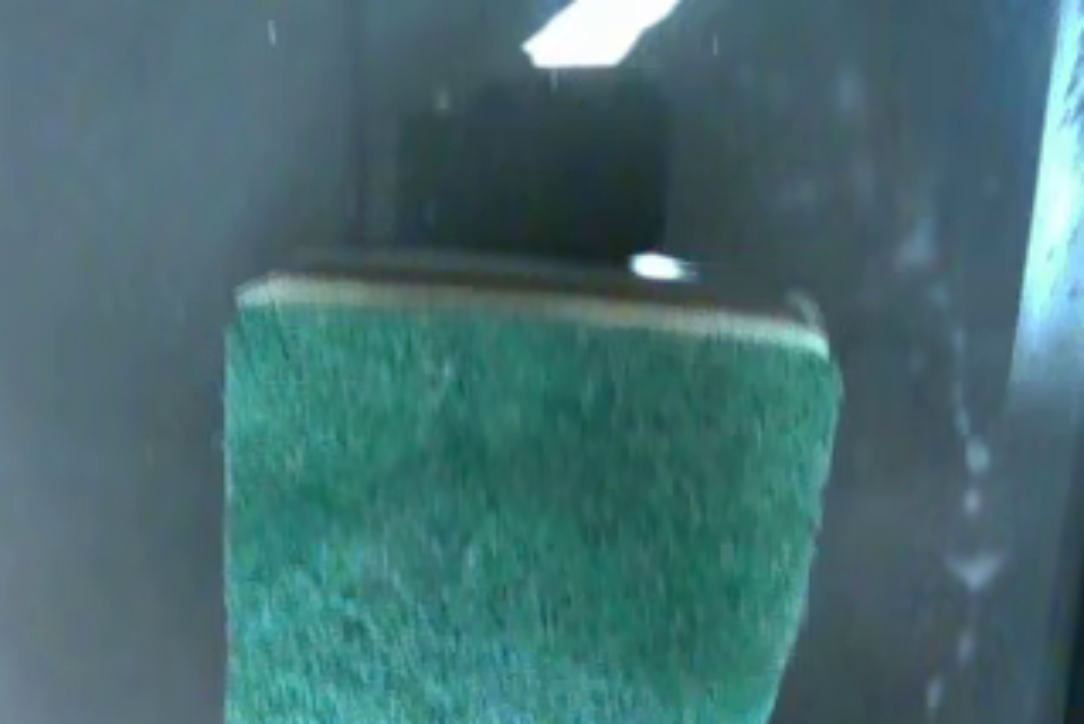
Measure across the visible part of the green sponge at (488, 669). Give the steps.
Physical size ≈ 5.2 cm
Opposite edges: (233, 667), (780, 673)
Size in the image = √((780 - 233)² + (673 - 667)²) = 547 px
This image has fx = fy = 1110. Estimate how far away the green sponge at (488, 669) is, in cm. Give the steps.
Distance = focal length · physical size / size in the image = 1110 · 5.2 / 547 = 10.6 cm
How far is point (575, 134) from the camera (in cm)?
12.0
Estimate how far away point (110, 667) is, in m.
0.14
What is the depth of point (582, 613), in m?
0.10
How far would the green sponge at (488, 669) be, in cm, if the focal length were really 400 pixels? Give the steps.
Distance = focal length · physical size / size in the image = 400 · 5.2 / 547 = 3.8 cm
